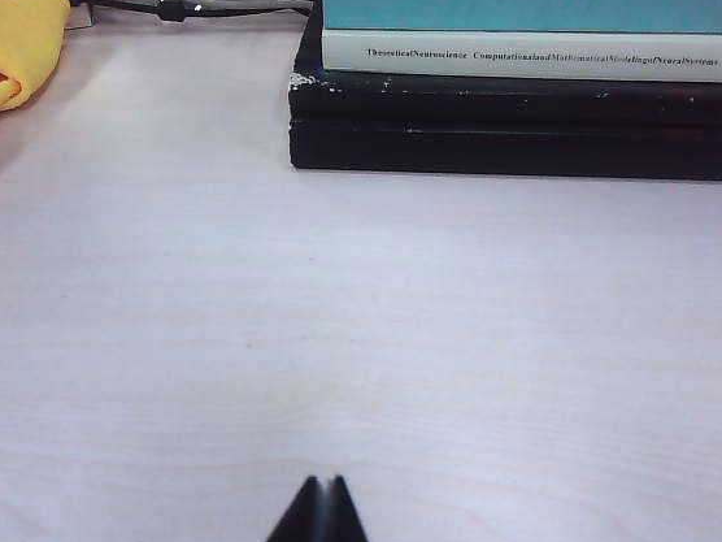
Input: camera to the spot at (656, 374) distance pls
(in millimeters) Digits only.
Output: 245
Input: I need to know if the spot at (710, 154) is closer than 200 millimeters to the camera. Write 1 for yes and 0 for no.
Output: 0
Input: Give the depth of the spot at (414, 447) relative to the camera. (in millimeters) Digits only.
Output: 222
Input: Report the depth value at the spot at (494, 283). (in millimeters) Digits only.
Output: 287
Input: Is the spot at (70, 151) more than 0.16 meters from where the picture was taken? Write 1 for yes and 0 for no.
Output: 1
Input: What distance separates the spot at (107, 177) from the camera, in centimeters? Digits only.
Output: 35.8
